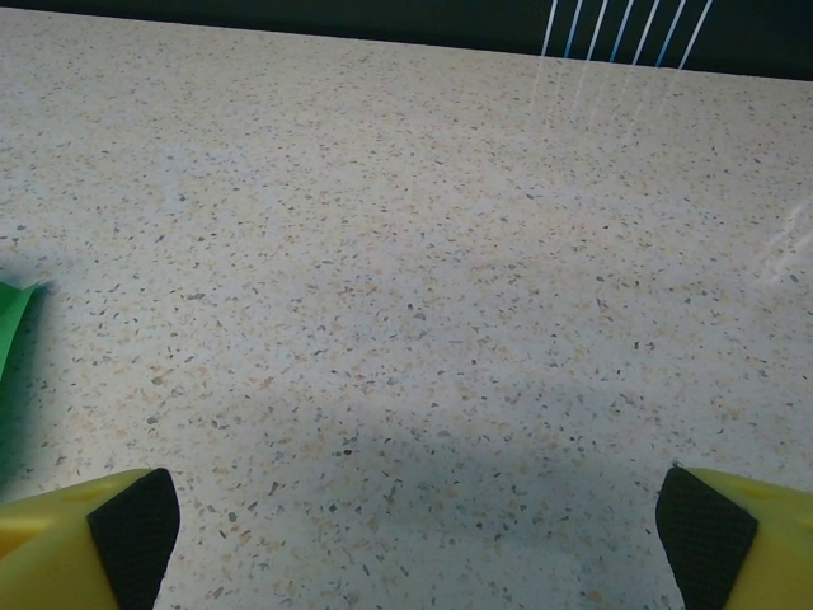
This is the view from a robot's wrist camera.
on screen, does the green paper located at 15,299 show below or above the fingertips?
In the image, the green paper located at 15,299 is above the fingertips.
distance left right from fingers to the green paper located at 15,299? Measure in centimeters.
The side offset from the fingertips to the green paper located at 15,299 works out to 17.2 centimeters left.
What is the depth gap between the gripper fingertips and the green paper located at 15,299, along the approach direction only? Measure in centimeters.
The approach-axis offset between the TCP and the green paper located at 15,299 is 12.4 centimeters.
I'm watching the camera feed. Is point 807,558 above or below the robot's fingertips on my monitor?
Point 807,558 appears below the robot's fingertips in the picture.
